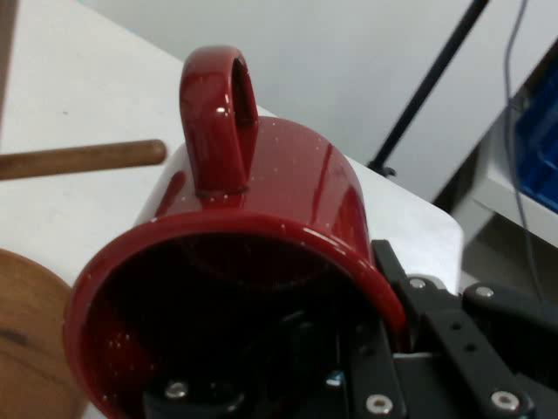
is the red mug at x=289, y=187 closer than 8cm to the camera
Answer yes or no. no
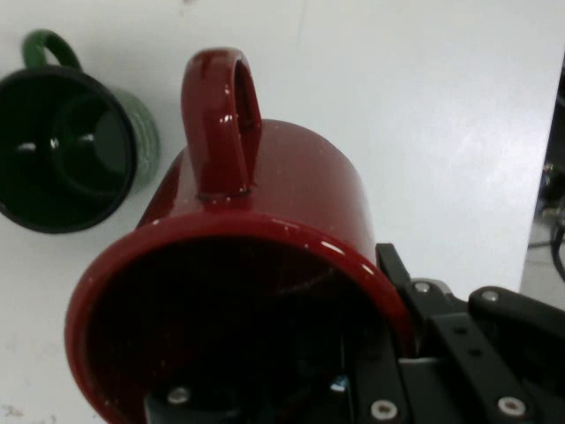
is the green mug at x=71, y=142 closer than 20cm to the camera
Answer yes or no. no
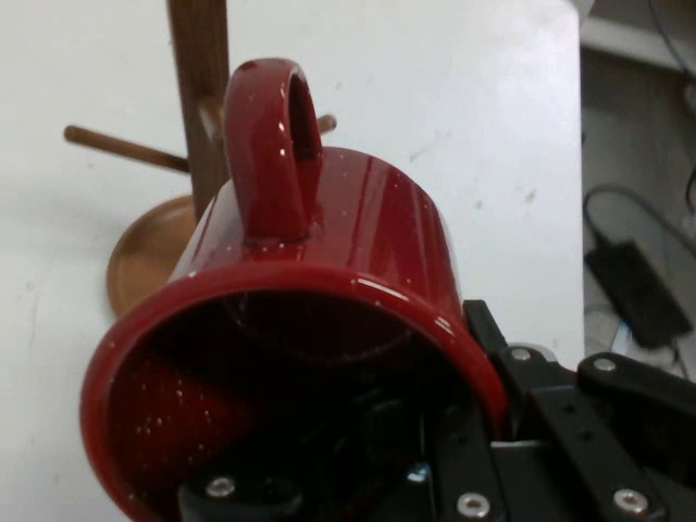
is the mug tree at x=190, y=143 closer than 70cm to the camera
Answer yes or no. yes
